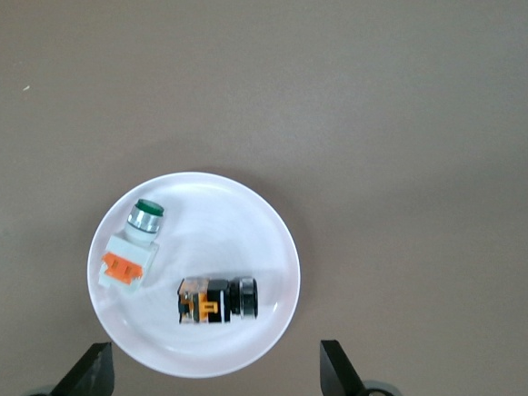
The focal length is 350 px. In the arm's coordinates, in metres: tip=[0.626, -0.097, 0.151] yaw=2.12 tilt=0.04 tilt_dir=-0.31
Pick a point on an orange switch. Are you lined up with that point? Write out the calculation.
Orange switch: pixel (216, 301)
Where the gripper would land: (231, 260)
Gap right in the image: about -0.011 m
Gap up in the image: about -0.025 m
Image right, in the arm's axes = (cos(yaw), sin(yaw)) = (cos(2.12), sin(2.12)) = (-0.522, 0.853)
Image up, in the arm's axes = (-sin(yaw), cos(yaw)) = (-0.853, -0.522)
Move = gap right * image right + gap up * image up = -0.011 * (-0.522, 0.853) + (-0.025) * (-0.853, -0.522) = (0.027, 0.004) m
Goal = tip + move = (0.626, -0.097) + (0.027, 0.004) = (0.653, -0.093) m
Length of the move = sqrt(0.027^2 + 0.004^2) = 0.027 m
Lined up (within 0.02 m)? 0.027 >= 0.02, so no
